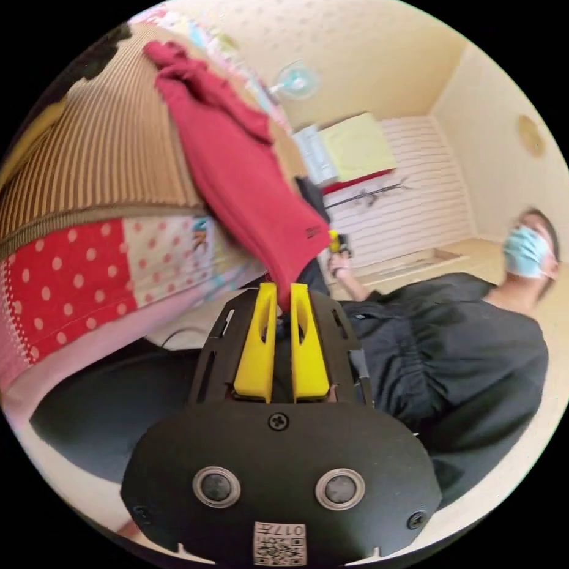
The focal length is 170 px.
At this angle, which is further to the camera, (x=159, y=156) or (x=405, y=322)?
(x=405, y=322)

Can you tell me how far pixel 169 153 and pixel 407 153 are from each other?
4.203 meters

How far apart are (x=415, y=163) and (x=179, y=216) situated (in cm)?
423.0

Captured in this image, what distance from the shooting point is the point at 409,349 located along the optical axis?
339 millimetres

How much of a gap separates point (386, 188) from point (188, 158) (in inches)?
142.06

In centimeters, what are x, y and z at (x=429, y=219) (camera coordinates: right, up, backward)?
(298.8, 135.4, -268.2)

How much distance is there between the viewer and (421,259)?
3031 mm

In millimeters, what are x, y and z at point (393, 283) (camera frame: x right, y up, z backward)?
(1560, 19, -2199)

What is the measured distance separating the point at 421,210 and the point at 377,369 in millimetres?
3877

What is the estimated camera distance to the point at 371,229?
10.455ft

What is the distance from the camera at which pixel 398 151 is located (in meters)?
2.395

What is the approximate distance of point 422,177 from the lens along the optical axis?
7.922 ft

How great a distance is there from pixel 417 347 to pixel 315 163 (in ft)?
10.603

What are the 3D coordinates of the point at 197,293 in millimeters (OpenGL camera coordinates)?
(-148, -16, -275)

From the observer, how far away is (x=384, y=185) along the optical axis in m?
2.750

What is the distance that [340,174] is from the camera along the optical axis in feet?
8.765

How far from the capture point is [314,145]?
248.9 centimetres

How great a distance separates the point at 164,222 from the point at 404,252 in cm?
404.6

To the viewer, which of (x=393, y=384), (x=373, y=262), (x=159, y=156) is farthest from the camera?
(x=373, y=262)

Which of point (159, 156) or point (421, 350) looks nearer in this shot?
point (159, 156)

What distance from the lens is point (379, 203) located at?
292.8cm

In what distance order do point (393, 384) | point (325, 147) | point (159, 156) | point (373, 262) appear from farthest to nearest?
point (373, 262) > point (325, 147) > point (393, 384) > point (159, 156)

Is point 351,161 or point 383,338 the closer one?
point 383,338
